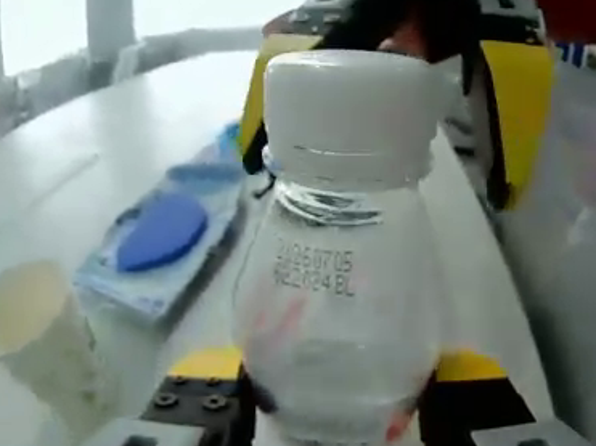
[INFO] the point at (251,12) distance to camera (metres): 2.197
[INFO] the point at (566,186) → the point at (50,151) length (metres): 0.818
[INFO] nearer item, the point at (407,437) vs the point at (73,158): point at (407,437)
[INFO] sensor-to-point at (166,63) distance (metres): 2.523
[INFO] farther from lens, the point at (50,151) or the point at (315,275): point at (50,151)
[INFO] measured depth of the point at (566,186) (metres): 0.234
